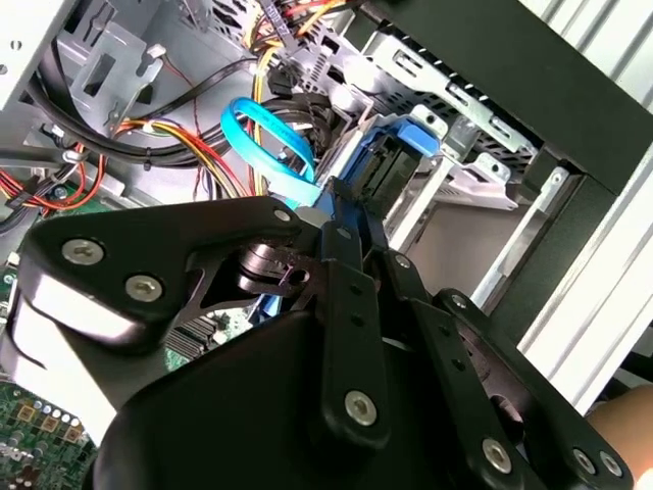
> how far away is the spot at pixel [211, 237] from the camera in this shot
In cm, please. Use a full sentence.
The estimated depth of the spot at pixel [211, 237] from the camera is 9.0cm.
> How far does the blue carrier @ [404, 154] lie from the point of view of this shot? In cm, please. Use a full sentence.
The blue carrier @ [404, 154] has a depth from the camera of 17.6cm.
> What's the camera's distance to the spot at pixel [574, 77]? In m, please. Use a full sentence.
The range from the camera to the spot at pixel [574, 77] is 0.160m.
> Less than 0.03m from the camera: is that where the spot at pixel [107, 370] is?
no
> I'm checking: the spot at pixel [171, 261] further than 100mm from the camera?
no
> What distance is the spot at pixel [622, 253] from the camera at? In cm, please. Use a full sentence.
The camera sees the spot at pixel [622, 253] at a depth of 37.6cm.
